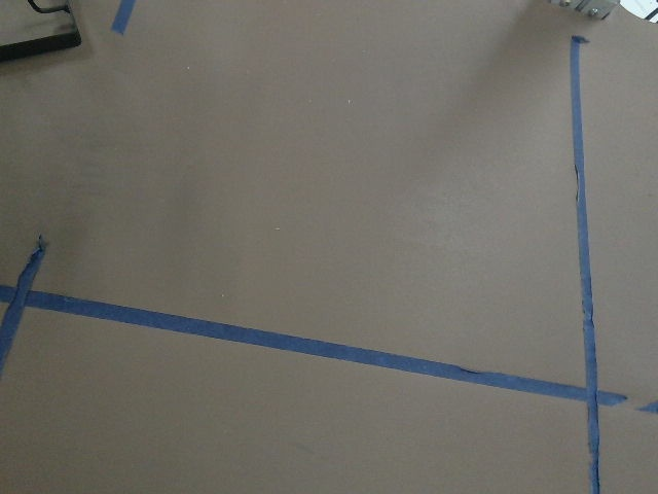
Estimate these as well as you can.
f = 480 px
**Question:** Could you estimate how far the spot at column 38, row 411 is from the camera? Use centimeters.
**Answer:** The spot at column 38, row 411 sits about 27.9 centimeters away.

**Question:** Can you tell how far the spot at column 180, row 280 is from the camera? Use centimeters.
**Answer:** 31.9 centimeters, roughly.

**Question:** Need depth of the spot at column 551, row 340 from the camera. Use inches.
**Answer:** Looks like 14.4 inches.

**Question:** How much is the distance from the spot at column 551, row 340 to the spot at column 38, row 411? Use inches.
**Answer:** approx 13.9 inches

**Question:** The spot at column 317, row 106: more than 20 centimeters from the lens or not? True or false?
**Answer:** True

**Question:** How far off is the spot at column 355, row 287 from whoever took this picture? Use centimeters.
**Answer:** The camera is 34.4 centimeters from the spot at column 355, row 287.

